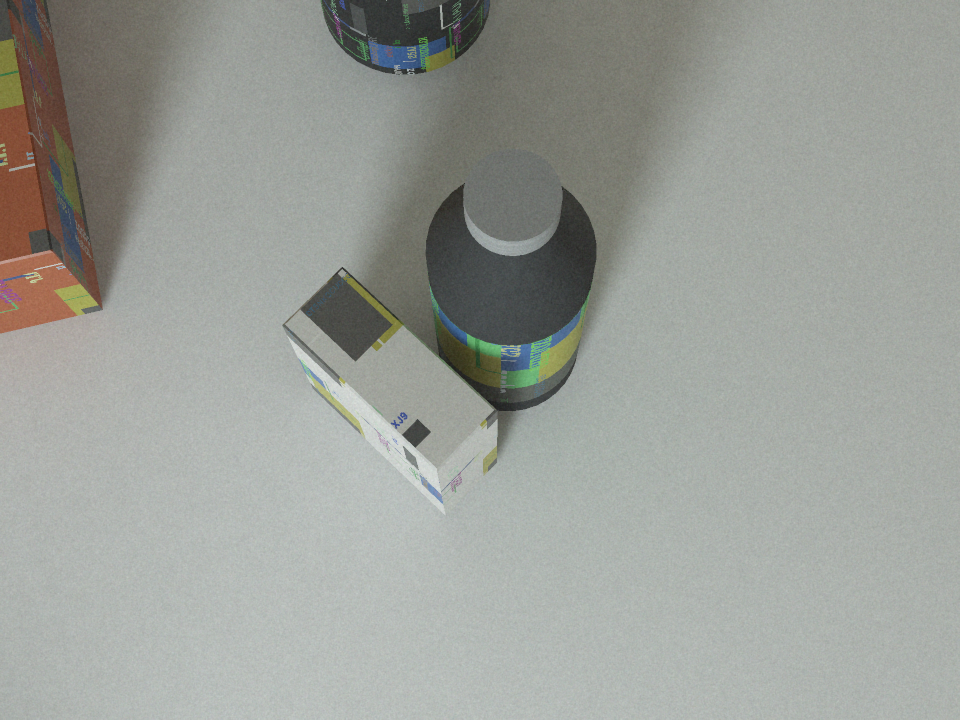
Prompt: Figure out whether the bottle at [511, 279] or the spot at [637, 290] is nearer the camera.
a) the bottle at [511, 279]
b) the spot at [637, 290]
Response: a

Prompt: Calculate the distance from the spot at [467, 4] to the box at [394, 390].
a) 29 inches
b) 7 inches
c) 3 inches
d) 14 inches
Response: b

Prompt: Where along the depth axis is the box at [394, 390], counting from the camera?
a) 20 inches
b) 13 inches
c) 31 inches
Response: a

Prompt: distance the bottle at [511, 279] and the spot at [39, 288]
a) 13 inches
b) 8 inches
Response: b

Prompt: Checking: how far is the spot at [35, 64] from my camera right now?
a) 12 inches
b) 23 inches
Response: b

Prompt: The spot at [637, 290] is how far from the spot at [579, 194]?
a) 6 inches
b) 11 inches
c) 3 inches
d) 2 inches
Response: d

